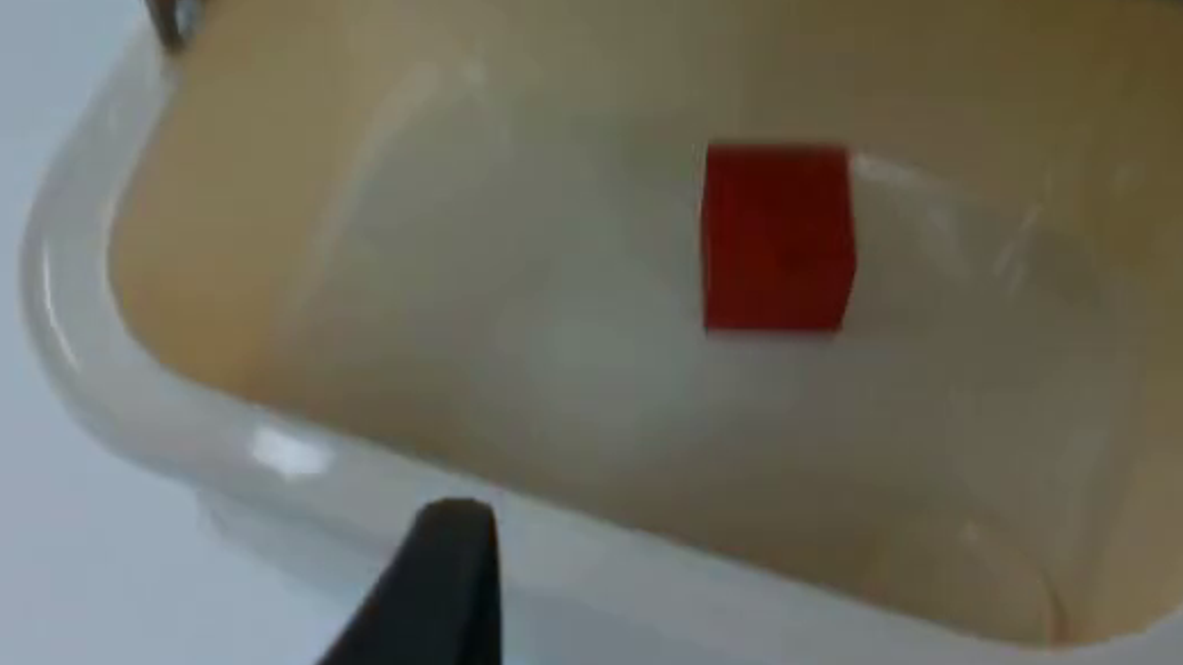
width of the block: 5.0 cm
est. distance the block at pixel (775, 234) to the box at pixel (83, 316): 22.2 cm
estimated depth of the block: 46.9 cm
